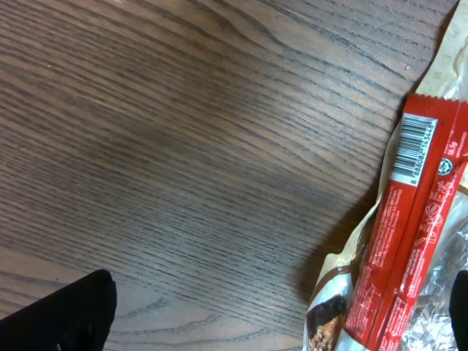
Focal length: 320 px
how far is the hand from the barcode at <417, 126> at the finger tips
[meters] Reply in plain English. Straight-line range from the fingertips to the barcode at <417, 126>: 0.102m.
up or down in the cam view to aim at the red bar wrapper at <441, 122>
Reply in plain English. In image space, the end effector points at the red bar wrapper at <441, 122> after moving up.
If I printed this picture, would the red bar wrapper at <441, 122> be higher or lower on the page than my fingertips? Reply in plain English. In the picture, the red bar wrapper at <441, 122> appears higher than the fingertips.
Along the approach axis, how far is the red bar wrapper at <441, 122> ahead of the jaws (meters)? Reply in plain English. The red bar wrapper at <441, 122> lies ahead of the gripper tips, along the gripper axis, by 0.069m.
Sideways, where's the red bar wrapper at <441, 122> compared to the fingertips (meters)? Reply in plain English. The horizontal offset in the image from the tool tip to the red bar wrapper at <441, 122> is 0.075m to the right.
